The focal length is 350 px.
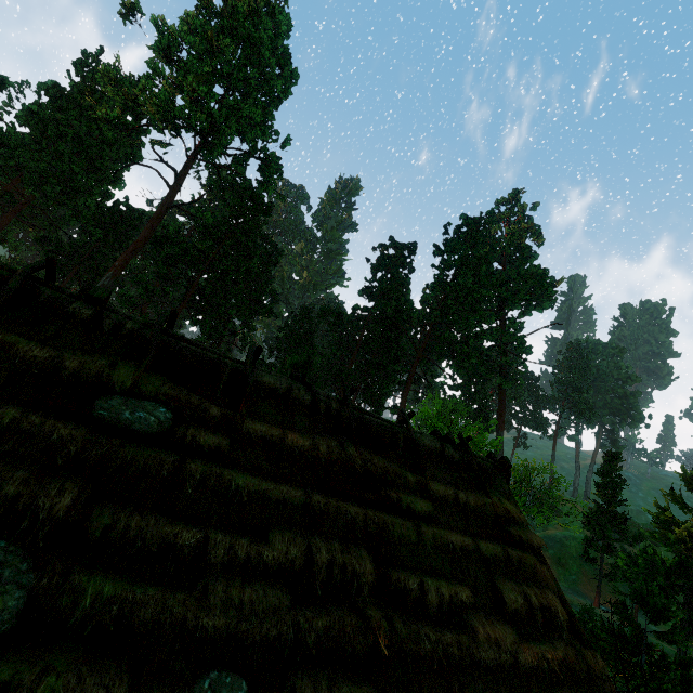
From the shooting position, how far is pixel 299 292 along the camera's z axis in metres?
78.4

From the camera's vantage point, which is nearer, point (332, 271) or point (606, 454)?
point (606, 454)

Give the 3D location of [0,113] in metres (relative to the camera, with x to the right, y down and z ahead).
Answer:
(-36.38, -24.54, 36.44)

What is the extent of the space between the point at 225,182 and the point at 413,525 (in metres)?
47.5

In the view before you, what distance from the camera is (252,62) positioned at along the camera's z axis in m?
37.5

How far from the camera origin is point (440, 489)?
7.16 meters

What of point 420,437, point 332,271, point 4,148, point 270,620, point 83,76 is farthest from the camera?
point 332,271

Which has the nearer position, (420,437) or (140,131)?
(420,437)

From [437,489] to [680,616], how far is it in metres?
9.29

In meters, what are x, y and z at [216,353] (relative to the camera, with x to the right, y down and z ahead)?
(-2.50, 0.14, 6.65)

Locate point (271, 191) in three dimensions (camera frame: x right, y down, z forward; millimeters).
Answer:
(-8538, -17629, 39312)

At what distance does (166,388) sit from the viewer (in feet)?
17.7

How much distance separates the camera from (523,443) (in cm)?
7238

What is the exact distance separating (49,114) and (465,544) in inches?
2049

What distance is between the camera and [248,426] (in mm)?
5688

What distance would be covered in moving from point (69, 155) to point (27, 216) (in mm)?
11399

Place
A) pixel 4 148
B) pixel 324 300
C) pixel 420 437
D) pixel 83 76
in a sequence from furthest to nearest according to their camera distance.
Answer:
pixel 324 300 > pixel 83 76 > pixel 4 148 > pixel 420 437

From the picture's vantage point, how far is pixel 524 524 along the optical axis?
809 cm

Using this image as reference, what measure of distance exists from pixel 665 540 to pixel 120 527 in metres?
31.0

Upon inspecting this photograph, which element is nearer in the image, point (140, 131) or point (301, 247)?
point (140, 131)

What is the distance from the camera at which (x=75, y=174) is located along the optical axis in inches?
1396

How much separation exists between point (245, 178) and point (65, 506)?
47.0 metres

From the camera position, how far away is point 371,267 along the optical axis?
48.3 meters
